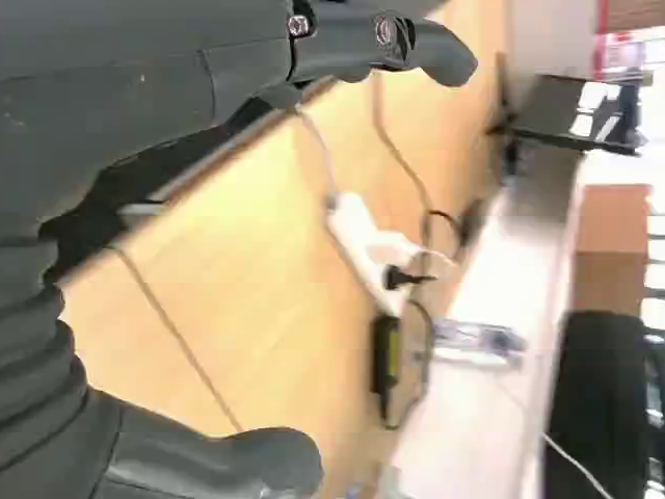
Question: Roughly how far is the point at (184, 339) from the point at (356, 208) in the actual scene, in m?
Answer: 0.26 m

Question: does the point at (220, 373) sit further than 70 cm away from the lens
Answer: no

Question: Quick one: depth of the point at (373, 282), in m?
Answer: 0.57 m

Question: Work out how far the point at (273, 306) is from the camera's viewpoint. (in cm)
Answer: 44 cm

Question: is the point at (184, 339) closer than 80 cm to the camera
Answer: yes

